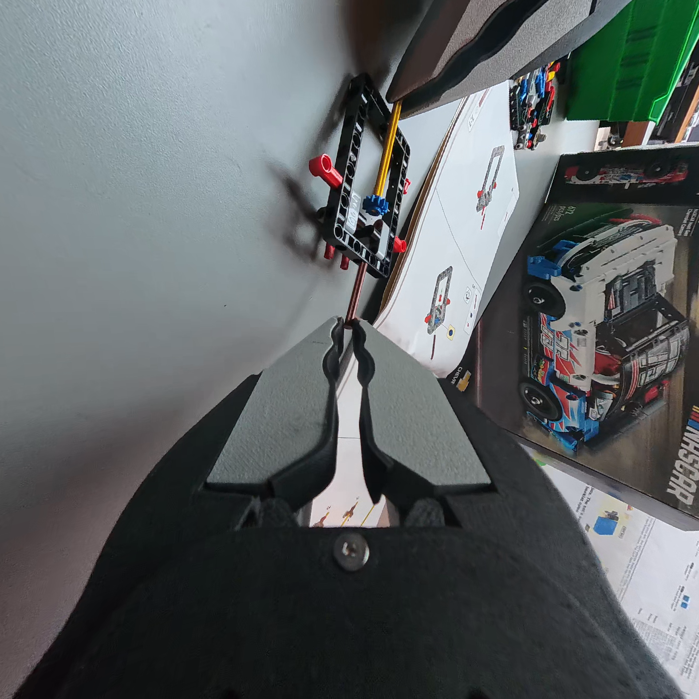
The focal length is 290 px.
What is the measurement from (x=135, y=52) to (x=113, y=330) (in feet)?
0.297

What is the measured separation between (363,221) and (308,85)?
0.064 m

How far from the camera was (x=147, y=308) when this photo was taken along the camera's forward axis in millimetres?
116

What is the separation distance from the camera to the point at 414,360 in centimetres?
10.5

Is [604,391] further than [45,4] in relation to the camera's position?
Yes

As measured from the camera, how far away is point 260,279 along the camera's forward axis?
0.487ft

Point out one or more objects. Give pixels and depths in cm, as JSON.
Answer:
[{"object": "brown axle", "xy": [356, 291], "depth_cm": 15.8}, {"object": "green bin", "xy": [635, 56], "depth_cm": 32.8}]

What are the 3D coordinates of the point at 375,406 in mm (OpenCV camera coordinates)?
(8, 16, 84)

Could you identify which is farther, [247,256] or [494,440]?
[247,256]

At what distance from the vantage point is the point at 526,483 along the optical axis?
0.065 m

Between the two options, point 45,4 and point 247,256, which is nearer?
point 45,4

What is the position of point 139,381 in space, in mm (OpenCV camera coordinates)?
(-88, 13, 123)

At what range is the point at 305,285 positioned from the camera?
0.561ft

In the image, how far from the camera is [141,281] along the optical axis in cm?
11.2

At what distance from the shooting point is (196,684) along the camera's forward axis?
37 millimetres

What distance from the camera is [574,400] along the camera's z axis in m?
0.336

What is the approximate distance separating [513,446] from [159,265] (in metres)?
0.135

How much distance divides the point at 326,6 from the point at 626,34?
41.1cm
